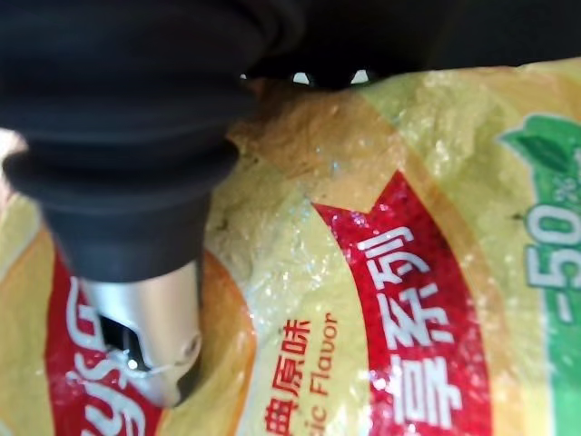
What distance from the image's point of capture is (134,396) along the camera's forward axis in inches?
3.55

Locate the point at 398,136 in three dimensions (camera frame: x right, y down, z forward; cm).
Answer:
(3.6, -2.9, 8.6)

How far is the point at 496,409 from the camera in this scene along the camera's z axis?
0.217 feet

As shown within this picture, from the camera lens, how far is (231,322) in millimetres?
84

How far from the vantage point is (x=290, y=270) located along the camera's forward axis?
82 mm

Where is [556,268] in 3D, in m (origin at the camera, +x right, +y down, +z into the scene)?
(0.067, 0.009, 0.068)

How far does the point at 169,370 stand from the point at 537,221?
0.334ft

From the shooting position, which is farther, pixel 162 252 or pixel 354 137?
pixel 354 137

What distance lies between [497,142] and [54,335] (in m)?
0.156

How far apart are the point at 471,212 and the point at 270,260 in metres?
0.056

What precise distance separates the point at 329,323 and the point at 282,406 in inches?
0.99

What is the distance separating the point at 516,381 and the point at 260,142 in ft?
0.311

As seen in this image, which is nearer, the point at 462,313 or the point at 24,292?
the point at 462,313

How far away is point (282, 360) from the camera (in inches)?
2.98

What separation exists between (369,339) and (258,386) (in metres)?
0.032

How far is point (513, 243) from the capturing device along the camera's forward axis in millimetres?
72

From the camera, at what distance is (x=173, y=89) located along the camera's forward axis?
0.050 metres

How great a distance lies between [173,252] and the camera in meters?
0.066

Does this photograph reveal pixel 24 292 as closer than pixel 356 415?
No

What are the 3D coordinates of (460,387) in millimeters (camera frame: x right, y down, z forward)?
(42, 36, 66)

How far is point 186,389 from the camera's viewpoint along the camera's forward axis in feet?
0.268
